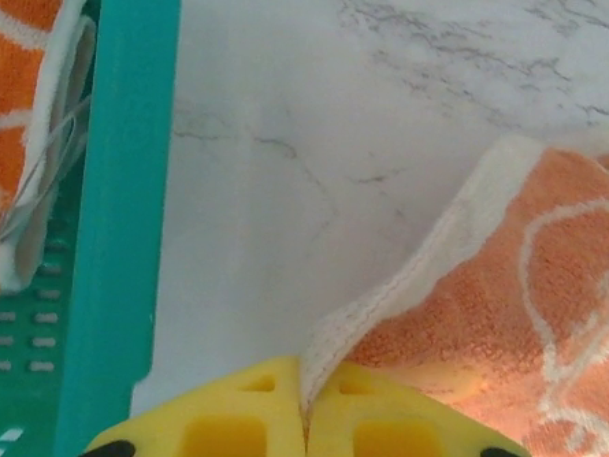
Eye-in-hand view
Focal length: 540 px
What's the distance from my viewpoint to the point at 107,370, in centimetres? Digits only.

10.5

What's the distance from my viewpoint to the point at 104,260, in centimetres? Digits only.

10.7

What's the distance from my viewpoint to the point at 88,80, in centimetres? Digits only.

19.9

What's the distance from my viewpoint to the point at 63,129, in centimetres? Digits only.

17.9

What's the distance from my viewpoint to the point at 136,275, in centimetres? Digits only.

10.8

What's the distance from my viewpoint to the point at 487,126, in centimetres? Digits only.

23.3

